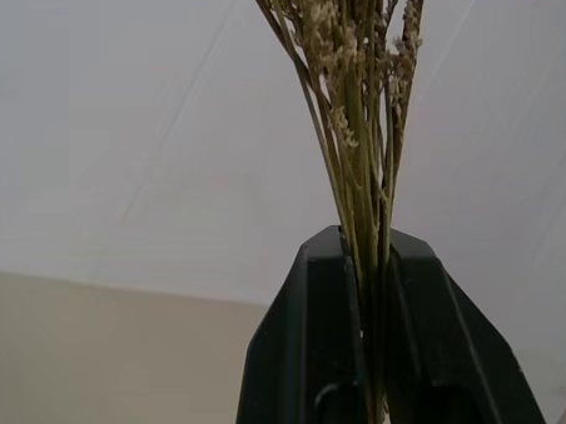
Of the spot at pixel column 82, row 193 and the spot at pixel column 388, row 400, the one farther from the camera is the spot at pixel column 82, row 193.
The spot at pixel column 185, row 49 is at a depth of 51.5 centimeters.
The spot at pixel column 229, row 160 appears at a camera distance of 61.5 centimeters.
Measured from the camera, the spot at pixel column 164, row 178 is 56.7 centimeters away.
